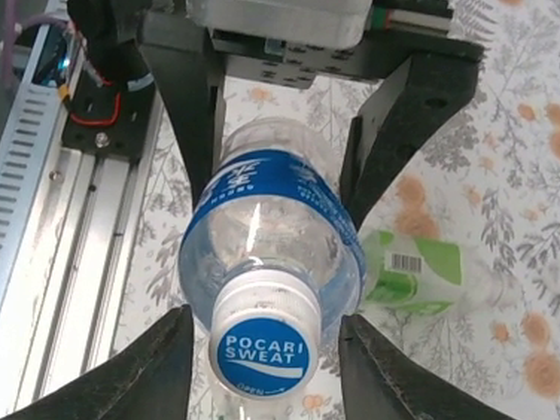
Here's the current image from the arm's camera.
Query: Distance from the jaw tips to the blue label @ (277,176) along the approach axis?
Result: That'd be 5.9 cm.
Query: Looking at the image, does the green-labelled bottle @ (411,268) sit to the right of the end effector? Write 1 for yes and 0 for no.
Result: 1
